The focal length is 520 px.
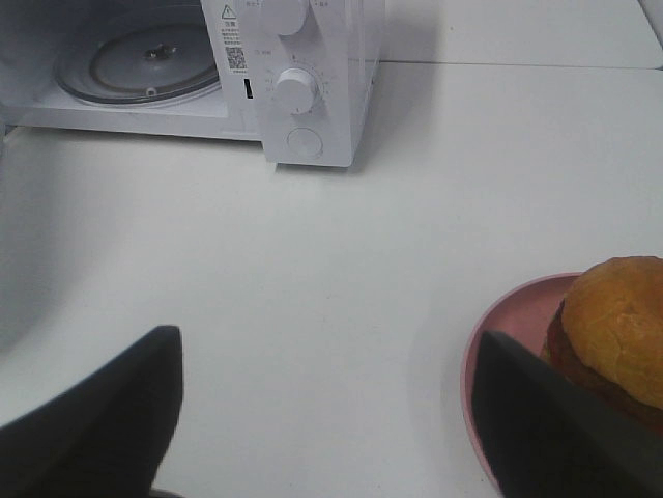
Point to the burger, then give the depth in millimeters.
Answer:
(622, 322), 276 millimeters

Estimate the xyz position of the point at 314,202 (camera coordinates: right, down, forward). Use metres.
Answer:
(-0.018, -0.028, 0.517)

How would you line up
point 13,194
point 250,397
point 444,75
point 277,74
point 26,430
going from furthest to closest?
point 444,75, point 13,194, point 277,74, point 250,397, point 26,430

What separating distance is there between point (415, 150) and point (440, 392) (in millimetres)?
277

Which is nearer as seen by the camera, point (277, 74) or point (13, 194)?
point (277, 74)

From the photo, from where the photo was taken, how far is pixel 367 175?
21.21 inches

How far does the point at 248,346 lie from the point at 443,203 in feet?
0.754

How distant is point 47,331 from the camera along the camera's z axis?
43.0cm

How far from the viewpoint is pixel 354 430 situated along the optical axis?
1.174 feet

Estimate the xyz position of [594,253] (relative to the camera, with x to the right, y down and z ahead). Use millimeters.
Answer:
(223, 20, 445)

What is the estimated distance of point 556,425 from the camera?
8.8 centimetres

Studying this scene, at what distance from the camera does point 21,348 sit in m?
0.420

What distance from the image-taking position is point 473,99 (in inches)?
24.49

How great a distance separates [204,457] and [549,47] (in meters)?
0.635

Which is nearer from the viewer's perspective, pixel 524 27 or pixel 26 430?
pixel 26 430

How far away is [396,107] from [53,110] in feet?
1.284

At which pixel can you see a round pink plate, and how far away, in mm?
(521,314), 389 mm

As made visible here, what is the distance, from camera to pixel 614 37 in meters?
0.686

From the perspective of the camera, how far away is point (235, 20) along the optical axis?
43.7cm
